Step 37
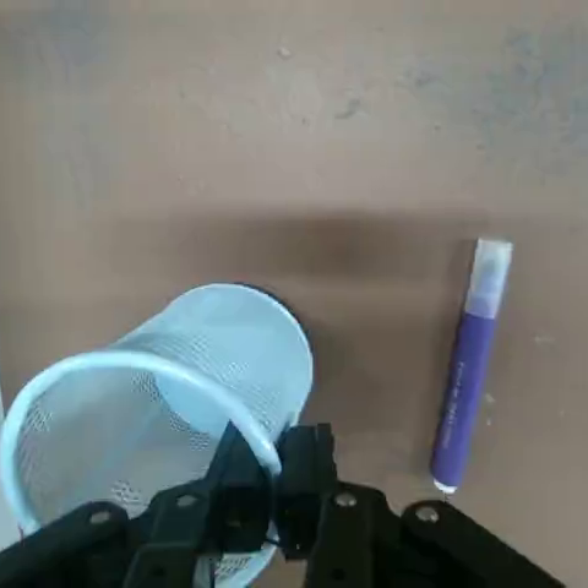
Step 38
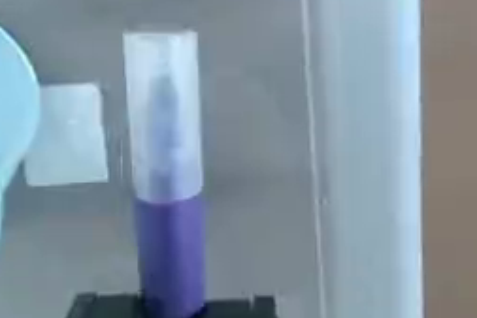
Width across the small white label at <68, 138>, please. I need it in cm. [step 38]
2.9 cm or so.
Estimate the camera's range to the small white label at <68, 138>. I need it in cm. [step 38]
That's 31.3 cm.
